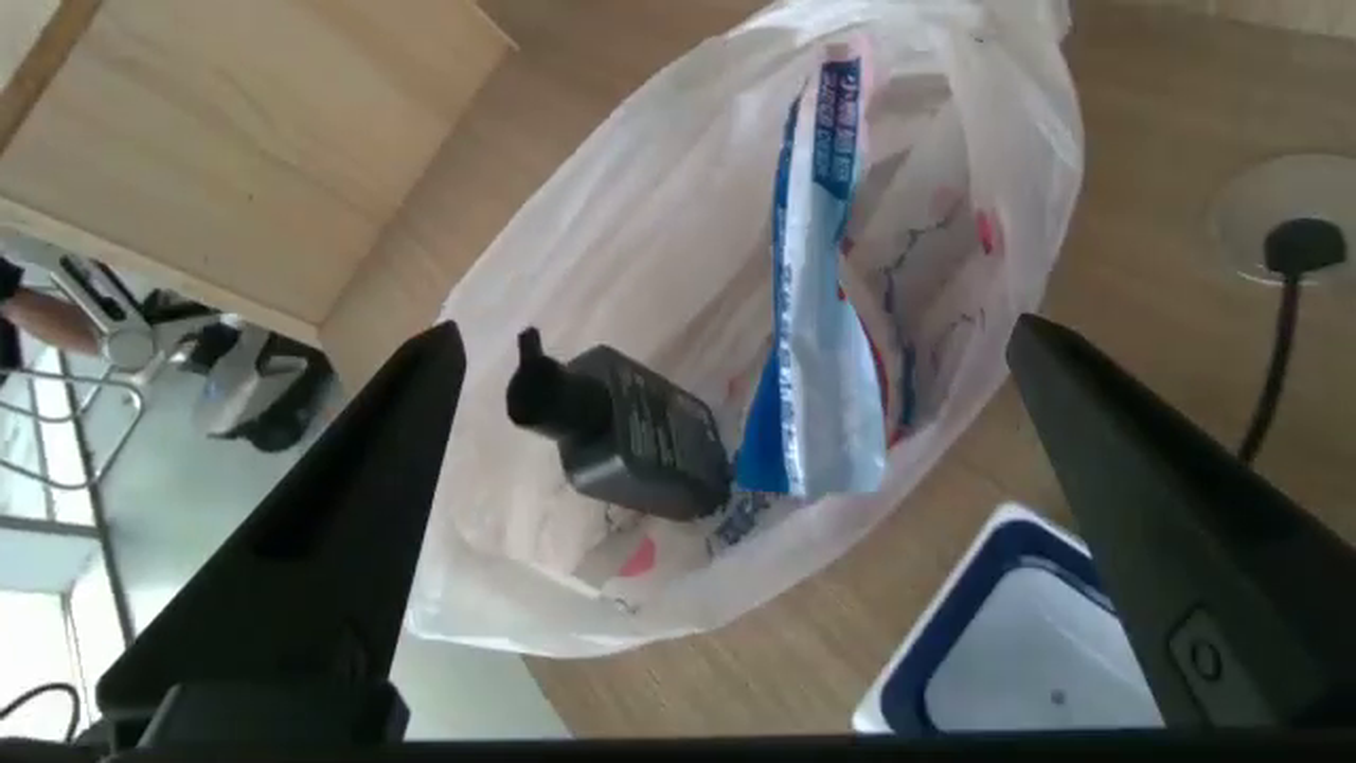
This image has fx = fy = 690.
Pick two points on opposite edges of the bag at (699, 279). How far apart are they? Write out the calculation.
True size ≈ 20.5 cm
Opposite edges: (572, 158), (913, 484)
Size in pixels = √((913 - 572)² + (484 - 158)²) = 472 px
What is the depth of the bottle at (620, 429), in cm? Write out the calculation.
True size ≈ 6.6 cm
Opposite edges: (600, 500), (639, 363)
Size in pixels = √((639 - 600)² + (500 - 363)²) = 142 px
Distance from the camera = focal length × true size / size in pixels = 690 × 6.6 / 142 = 32.1 cm
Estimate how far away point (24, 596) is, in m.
2.369
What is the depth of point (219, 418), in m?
1.809
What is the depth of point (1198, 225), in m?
0.299
